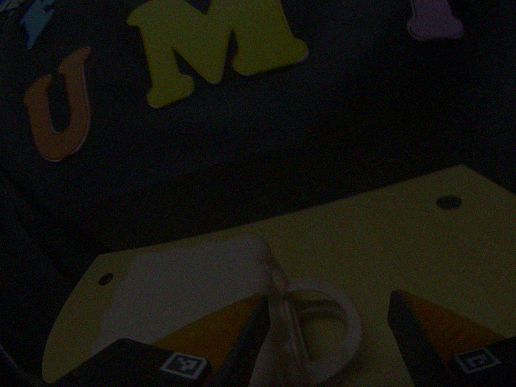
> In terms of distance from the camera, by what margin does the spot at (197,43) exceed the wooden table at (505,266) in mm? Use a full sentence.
Along the optical axis, the spot at (197,43) is offset behind the wooden table at (505,266) by 176 mm.
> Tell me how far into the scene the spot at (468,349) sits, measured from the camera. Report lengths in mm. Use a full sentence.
The z-distance from the camera to the spot at (468,349) is 57 mm.
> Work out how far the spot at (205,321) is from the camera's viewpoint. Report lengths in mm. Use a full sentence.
In this image, the depth of the spot at (205,321) is roughly 118 mm.
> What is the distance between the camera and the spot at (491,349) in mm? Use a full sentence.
The spot at (491,349) appears at a camera distance of 47 mm.
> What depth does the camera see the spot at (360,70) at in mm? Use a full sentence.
The distance from the camera to the spot at (360,70) is 378 mm.
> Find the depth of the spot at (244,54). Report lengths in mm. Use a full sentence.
From the lens, the spot at (244,54) is about 388 mm away.
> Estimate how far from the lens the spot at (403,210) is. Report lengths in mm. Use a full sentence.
In this image, the depth of the spot at (403,210) is roughly 410 mm.
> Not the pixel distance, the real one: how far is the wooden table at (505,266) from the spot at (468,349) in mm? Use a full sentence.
The straight-line distance between the wooden table at (505,266) and the spot at (468,349) is 286 mm.
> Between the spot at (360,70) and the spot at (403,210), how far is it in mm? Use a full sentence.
Taking depth into account, the spot at (403,210) and the spot at (360,70) are 296 mm apart.
